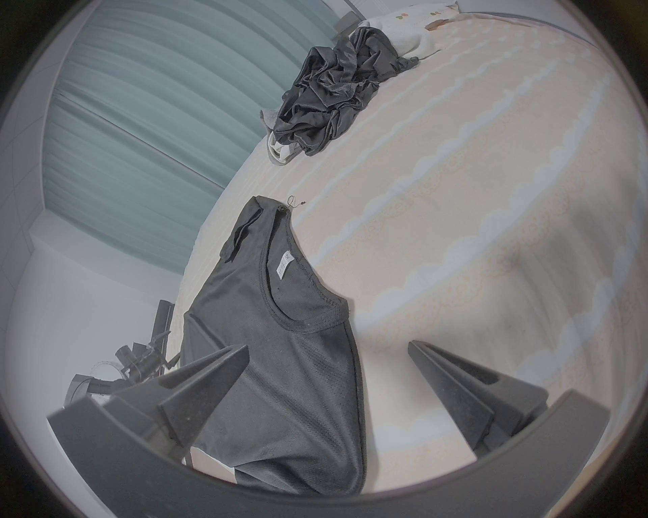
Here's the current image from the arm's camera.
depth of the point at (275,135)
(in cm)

25.3

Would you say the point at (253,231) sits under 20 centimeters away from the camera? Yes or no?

No

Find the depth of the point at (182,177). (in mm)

1245

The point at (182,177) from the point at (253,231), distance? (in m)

1.661

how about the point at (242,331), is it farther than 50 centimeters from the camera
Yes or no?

No

